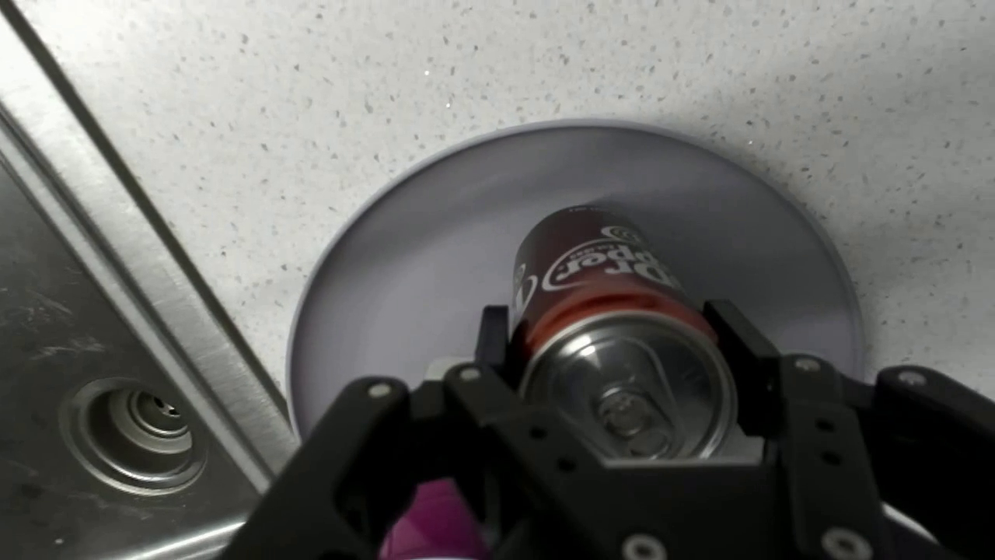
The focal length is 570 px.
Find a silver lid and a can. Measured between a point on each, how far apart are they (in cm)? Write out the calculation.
Silver lid: pixel (630, 374), depth ≈ 13.7 cm
Can: pixel (612, 339), depth ≈ 13.6 cm
Offset in the image plane ≈ 1.0 cm
Depth offset = 13.7 − 13.6 = 0.1 cm
Total distance = √(offset in the image plane² + depth offset²) = √(1.0² + 0.1²) = 1.0 cm
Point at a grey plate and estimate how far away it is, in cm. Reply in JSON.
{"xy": [416, 265], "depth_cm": 25.4}
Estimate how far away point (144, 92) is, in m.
0.23
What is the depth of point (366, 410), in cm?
11.0
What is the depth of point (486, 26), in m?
0.22
